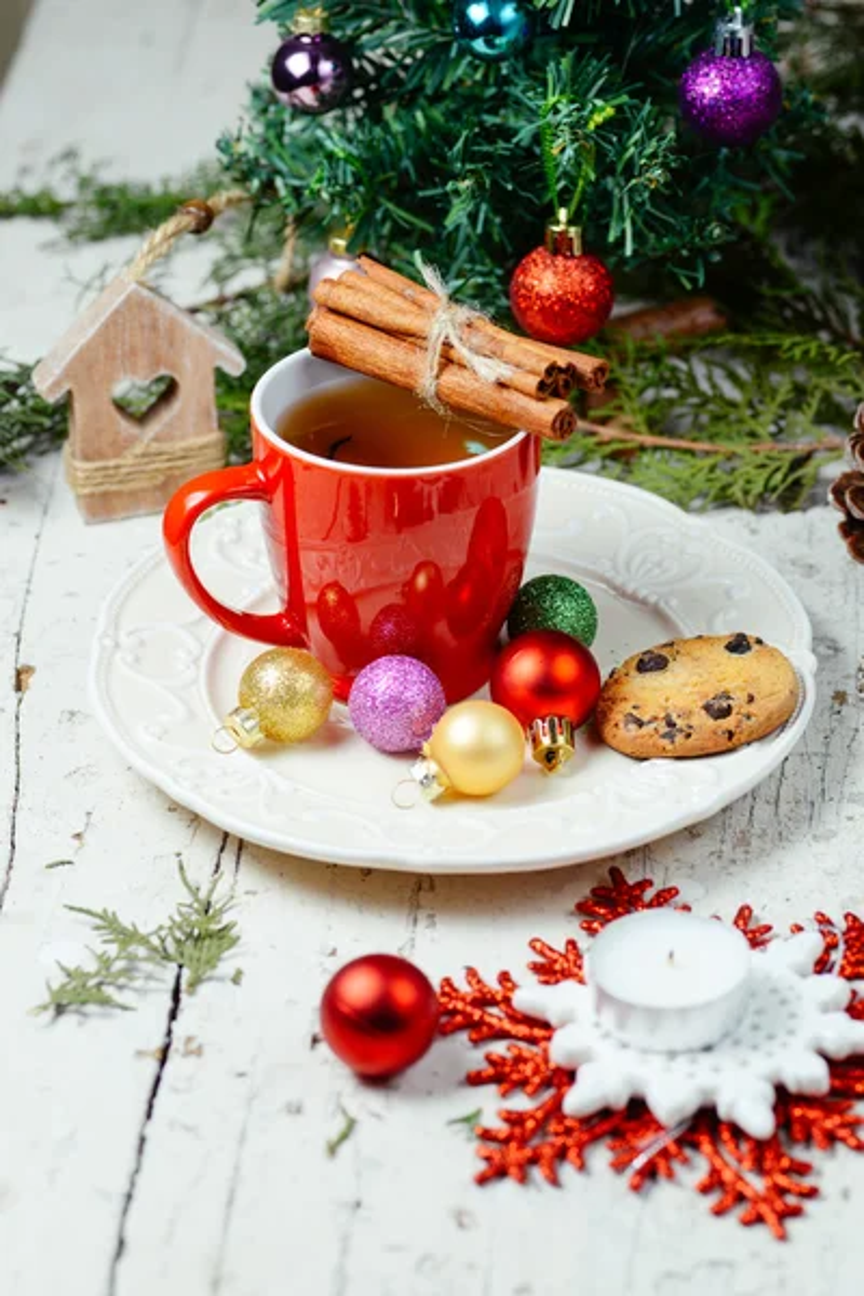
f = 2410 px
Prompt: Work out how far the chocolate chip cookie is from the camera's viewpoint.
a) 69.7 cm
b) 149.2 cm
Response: a

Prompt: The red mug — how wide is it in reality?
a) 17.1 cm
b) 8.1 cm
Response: b

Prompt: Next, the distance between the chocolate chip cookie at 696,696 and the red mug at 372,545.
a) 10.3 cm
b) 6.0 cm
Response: a

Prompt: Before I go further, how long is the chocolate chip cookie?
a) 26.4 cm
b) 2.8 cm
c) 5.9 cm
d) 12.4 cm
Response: c

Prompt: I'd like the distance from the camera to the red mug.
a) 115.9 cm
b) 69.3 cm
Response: b

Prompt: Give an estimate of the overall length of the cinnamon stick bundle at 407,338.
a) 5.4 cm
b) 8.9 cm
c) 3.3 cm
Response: b

